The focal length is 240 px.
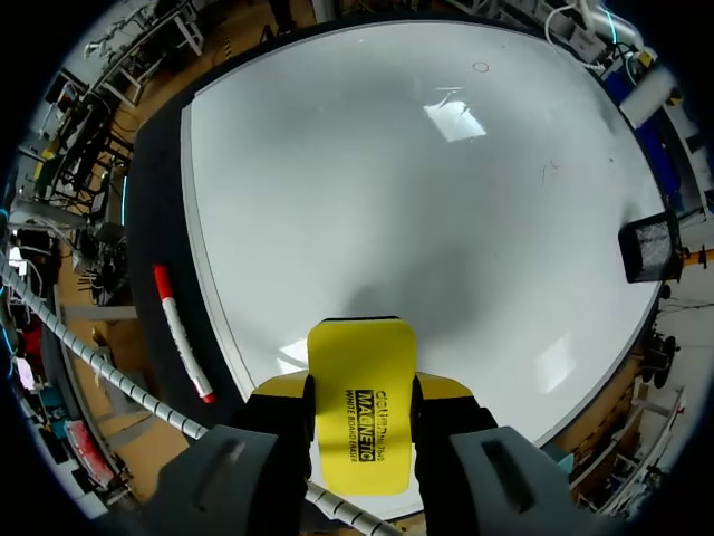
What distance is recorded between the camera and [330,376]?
0.300 ft

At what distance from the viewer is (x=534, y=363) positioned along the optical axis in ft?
0.52

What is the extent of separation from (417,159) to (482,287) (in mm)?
117

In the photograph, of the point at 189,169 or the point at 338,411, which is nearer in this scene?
the point at 338,411

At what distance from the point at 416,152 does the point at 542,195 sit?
134 millimetres

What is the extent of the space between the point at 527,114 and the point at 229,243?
35.1cm

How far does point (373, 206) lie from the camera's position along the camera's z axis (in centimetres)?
17.4

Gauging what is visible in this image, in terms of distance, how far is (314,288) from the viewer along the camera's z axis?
17.0cm

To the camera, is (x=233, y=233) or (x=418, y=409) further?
(x=233, y=233)

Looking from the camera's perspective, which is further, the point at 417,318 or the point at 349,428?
the point at 417,318

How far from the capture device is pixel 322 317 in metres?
0.17

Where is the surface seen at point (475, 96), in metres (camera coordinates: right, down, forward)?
(0.125, -0.195, 0.183)

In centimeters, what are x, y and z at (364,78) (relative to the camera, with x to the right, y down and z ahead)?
(0.1, -20.7, 18.7)

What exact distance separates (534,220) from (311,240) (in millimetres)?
198

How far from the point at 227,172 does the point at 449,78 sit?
25.9 centimetres

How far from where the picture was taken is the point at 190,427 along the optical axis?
161mm

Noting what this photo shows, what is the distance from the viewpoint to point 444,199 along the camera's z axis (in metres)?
0.17

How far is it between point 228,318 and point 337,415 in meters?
0.13

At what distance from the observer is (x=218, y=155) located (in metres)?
0.18

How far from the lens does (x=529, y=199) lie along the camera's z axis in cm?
17.2

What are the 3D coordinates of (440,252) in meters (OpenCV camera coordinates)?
(0.058, -0.015, 0.170)
